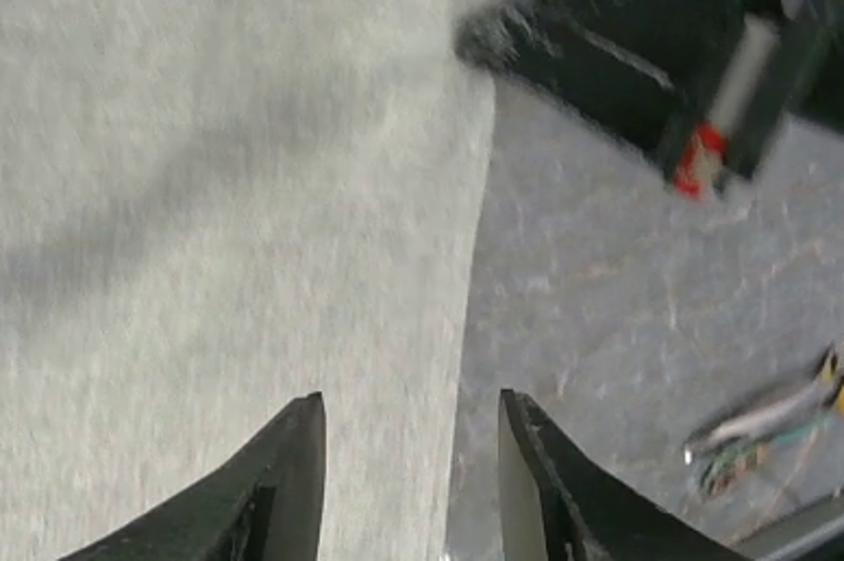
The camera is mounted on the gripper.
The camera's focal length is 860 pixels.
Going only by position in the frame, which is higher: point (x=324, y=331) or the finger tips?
point (x=324, y=331)
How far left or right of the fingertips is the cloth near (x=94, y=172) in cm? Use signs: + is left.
8.6
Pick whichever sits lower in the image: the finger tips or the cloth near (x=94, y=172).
the finger tips
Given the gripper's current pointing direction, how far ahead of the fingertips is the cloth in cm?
9.4
